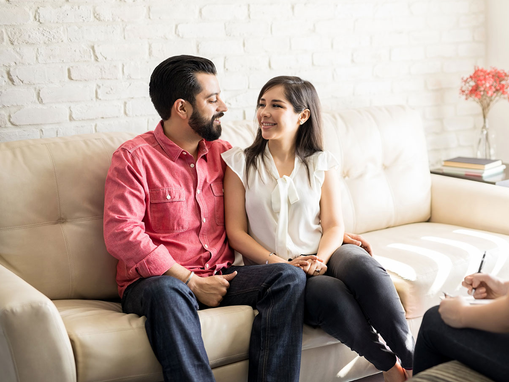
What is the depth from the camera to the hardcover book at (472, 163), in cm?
275.8
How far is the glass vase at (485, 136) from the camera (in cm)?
304.3
